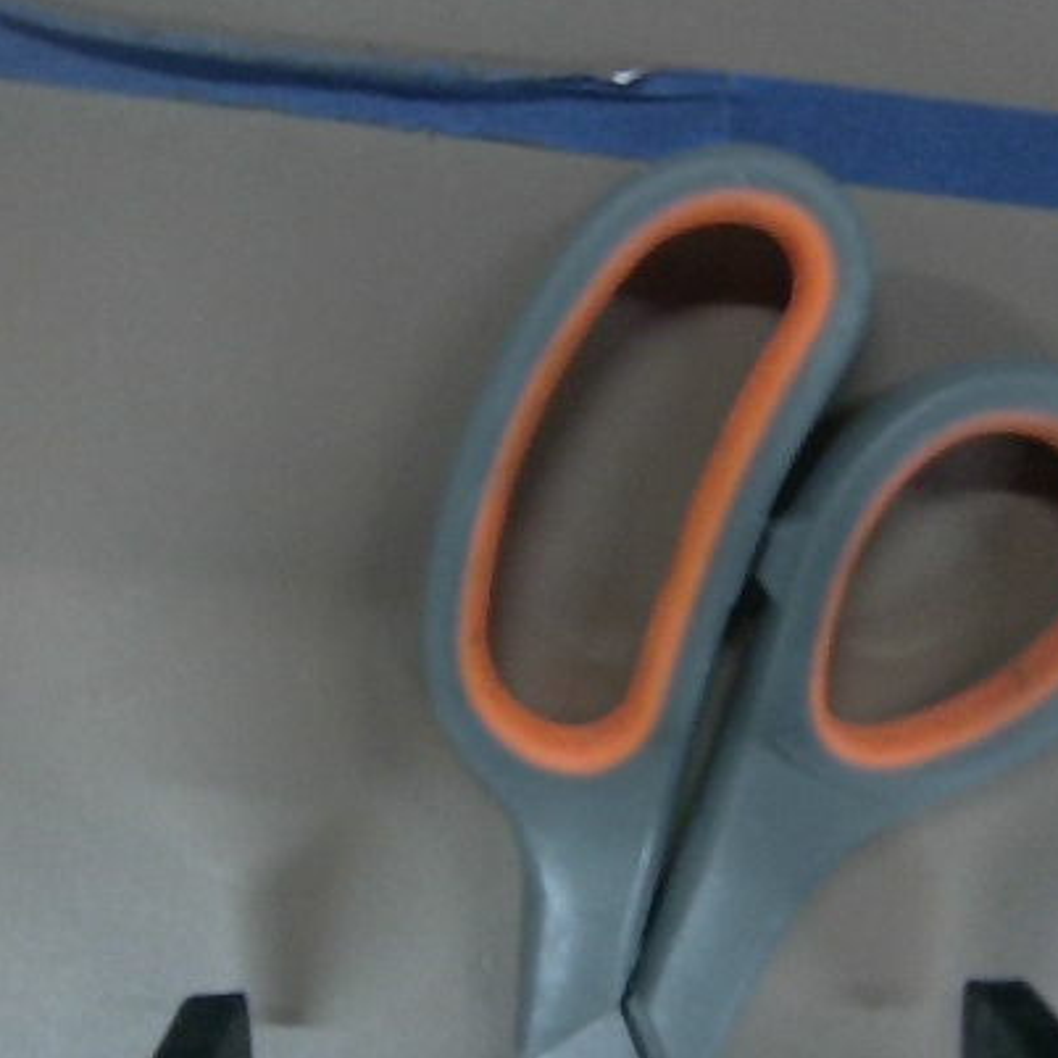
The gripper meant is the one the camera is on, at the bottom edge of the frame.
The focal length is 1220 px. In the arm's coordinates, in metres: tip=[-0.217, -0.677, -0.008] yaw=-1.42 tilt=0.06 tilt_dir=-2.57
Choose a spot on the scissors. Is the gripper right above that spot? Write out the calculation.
Scissors: at (646, 943)
Where the gripper would land: (599, 1018)
Error right in the image: about 0.005 m
Error up in the image: about 0.017 m
Image right, in the arm's axes = (cos(yaw), sin(yaw)) = (cos(-1.42), sin(-1.42)) = (0.150, -0.989)
Image up, in the arm's axes = (-sin(yaw), cos(yaw)) = (0.989, 0.150)
Move = error right * image right + error up * image up = 0.005 * (0.150, -0.989) + 0.017 * (0.989, 0.150) = (0.018, -0.002) m
Target = tip + move = (-0.217, -0.677) + (0.018, -0.002) = (-0.199, -0.679) m
Length of the move = sqrt(0.018^2 + (-0.002)^2) = 0.018 m
Lined up (within 0.02 m)? 0.018 < 0.02, so yes
